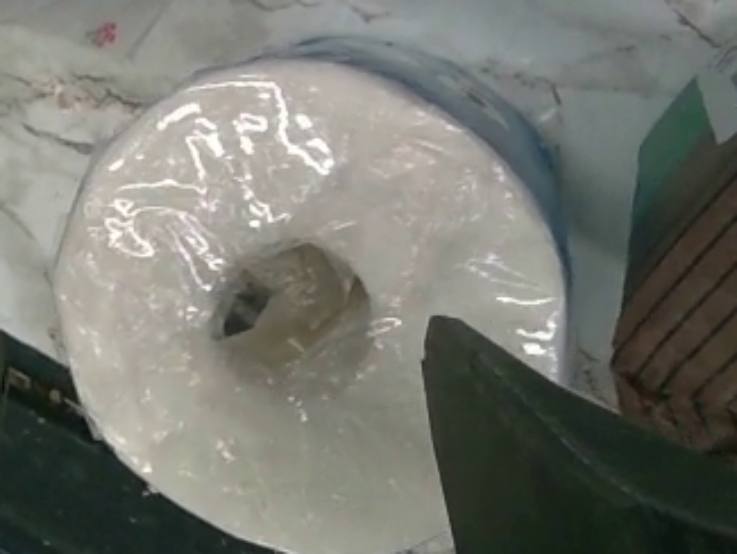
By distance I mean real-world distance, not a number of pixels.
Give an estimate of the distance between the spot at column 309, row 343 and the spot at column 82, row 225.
~2.2 inches
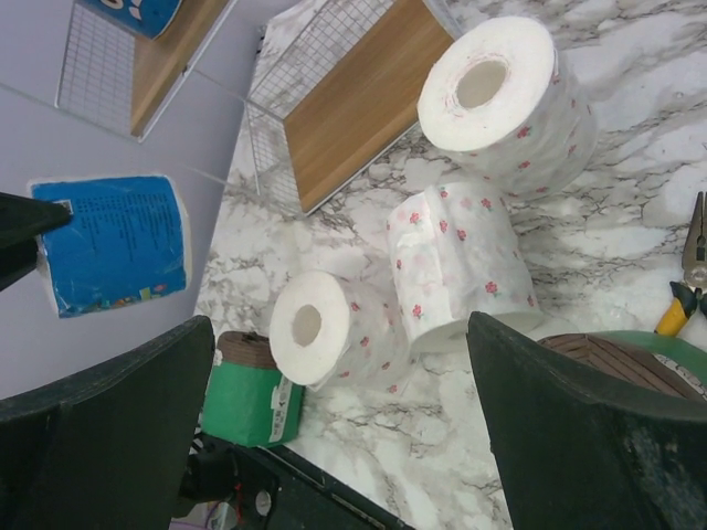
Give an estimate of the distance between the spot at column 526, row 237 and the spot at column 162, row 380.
~14.2 inches
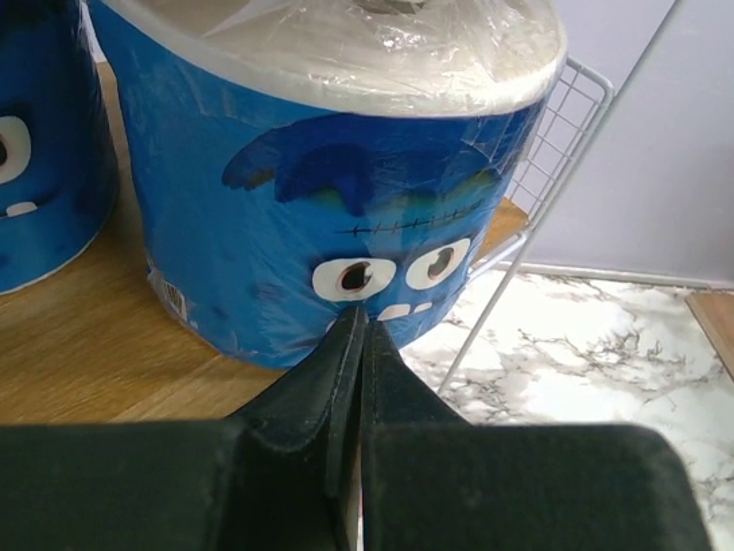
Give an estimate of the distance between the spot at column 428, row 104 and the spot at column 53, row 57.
~4.1 inches
